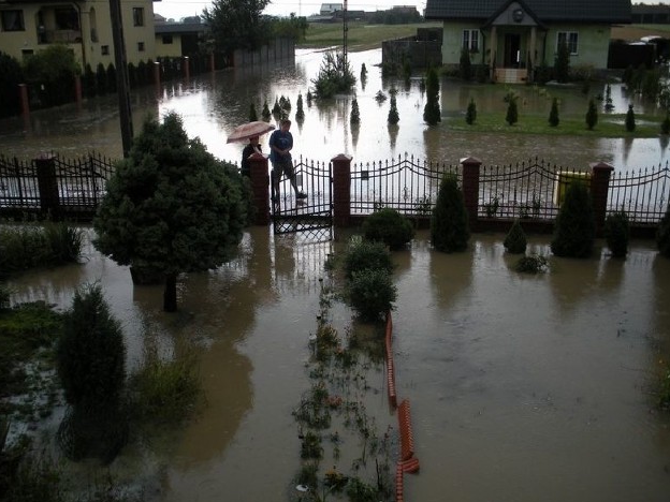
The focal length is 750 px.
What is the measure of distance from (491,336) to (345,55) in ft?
99.1

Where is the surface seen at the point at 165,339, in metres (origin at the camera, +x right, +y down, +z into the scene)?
(-2.14, 1.12, 9.48)

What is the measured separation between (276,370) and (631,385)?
3.96 meters

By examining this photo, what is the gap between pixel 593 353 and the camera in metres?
8.99

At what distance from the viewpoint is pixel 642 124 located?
1002 inches

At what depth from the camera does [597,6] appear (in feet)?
129

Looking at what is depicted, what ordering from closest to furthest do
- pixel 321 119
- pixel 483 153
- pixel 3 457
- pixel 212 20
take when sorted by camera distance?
pixel 3 457, pixel 483 153, pixel 321 119, pixel 212 20

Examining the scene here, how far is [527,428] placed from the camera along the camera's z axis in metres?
7.40

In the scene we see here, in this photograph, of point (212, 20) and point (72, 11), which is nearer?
point (72, 11)

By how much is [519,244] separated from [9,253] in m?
8.31

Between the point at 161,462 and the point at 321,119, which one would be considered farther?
the point at 321,119

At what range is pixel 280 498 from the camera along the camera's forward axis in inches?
251

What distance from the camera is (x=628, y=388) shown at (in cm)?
818

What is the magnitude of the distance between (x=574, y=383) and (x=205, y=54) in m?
44.5

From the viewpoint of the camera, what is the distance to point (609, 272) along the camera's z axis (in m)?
11.8

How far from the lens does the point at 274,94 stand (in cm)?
3636

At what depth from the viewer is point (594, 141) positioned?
2290 centimetres

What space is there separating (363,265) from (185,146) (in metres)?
3.06

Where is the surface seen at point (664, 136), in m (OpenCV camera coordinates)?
(10.15, -3.53, 23.09)

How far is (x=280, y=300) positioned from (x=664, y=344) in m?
5.10

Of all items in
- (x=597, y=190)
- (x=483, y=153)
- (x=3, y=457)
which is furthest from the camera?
(x=483, y=153)

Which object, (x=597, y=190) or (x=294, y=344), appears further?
(x=597, y=190)

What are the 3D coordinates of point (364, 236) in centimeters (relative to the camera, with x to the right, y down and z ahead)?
(51, -25, 1281)
